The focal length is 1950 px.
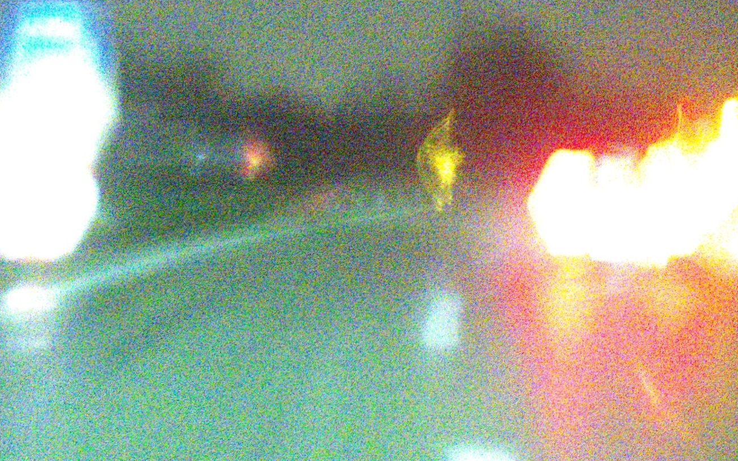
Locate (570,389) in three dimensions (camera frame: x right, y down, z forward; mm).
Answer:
(1412, 1105, 13740)

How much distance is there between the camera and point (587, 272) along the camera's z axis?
80.7 feet

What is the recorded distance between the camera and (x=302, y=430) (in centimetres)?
1114

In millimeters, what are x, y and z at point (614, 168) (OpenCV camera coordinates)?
(3084, -778, 24582)

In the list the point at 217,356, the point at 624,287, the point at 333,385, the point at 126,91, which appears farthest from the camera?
the point at 126,91

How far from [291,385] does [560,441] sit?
291 cm

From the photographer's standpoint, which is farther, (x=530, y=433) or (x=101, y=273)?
(x=101, y=273)

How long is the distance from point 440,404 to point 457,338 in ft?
16.0

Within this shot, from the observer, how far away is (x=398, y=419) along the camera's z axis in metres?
11.6

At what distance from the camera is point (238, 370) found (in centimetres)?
1427

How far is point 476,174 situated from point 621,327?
34.3 metres

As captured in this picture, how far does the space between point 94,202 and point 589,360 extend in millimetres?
11246

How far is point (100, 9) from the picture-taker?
1104 inches

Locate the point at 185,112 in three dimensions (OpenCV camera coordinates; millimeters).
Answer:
(-2403, -1531, 25494)

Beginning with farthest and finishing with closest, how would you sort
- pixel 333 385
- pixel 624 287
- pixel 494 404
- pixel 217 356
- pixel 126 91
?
1. pixel 126 91
2. pixel 624 287
3. pixel 217 356
4. pixel 333 385
5. pixel 494 404

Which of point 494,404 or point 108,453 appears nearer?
point 108,453

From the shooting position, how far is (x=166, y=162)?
25366 mm

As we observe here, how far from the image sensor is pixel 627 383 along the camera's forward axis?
14.1 metres

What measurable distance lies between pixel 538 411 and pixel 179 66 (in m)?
17.1

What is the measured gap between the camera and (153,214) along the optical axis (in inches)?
1001

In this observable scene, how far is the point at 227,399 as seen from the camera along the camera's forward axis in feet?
40.8

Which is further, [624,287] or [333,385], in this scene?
[624,287]

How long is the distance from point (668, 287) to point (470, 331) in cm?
725
